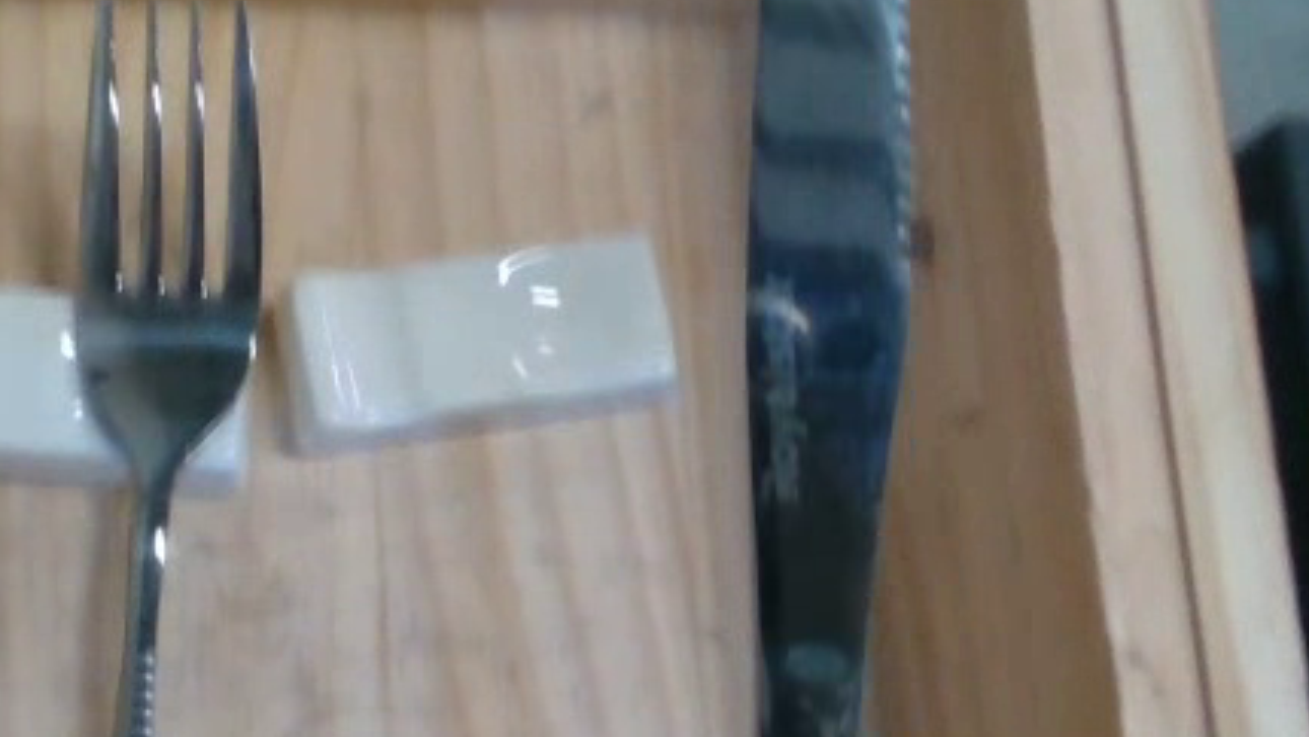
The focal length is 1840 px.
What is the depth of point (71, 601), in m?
0.354
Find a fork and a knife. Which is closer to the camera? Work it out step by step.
Fork: at (150, 571), depth ≈ 34.0 cm
Knife: at (826, 433), depth ≈ 17.0 cm
Compare the depths: 17.0 < 34.0
Closer: knife
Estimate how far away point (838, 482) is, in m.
0.170
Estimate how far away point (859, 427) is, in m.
0.169
